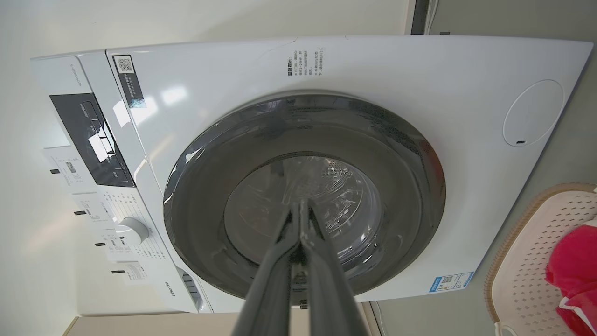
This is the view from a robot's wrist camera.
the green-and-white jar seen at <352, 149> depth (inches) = No green-and-white jar in this image.
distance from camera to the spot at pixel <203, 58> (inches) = 10.5
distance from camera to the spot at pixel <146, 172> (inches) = 13.2
